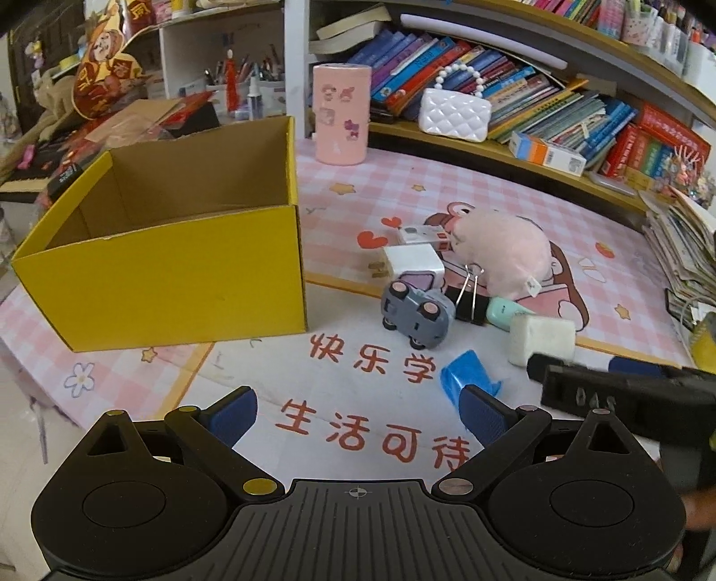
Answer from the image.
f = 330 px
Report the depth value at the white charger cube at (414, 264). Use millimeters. Estimated at 295 mm.
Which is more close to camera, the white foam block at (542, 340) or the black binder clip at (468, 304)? the white foam block
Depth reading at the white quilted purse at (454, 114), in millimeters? Estimated at 490 mm.
